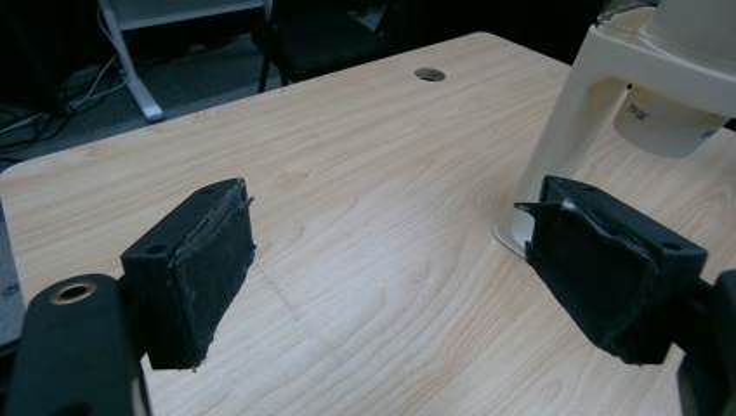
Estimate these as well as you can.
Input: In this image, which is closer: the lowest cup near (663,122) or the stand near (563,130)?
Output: The lowest cup.
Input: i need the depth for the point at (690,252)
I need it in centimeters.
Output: Depth: 6 centimeters.
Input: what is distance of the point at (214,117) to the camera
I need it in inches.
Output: Looks like 18 inches.
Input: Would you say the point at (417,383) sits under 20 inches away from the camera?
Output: Yes.
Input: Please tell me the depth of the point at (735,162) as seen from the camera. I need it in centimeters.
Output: The camera is 48 centimeters from the point at (735,162).
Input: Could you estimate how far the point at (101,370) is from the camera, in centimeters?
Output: It's roughly 5 centimeters from the lens.
